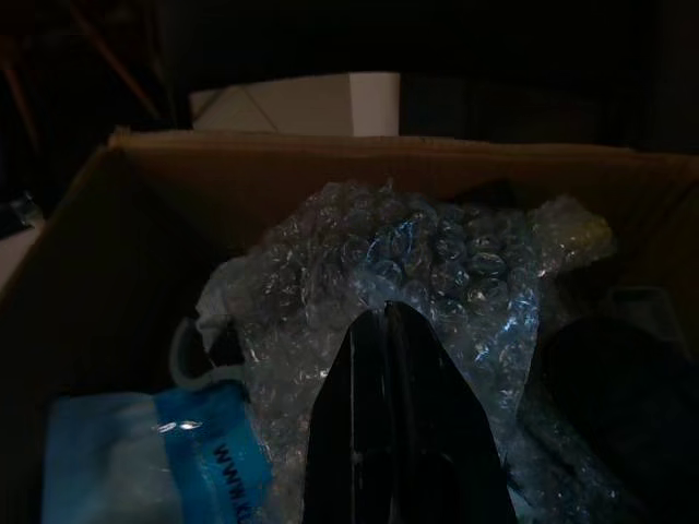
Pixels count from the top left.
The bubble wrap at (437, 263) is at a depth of 0.129 meters.
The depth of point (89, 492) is 0.290 meters.
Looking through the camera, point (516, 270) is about 0.132 meters away.
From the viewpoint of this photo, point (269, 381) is 0.134 meters away.
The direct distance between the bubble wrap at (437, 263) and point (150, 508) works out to 0.271 meters.
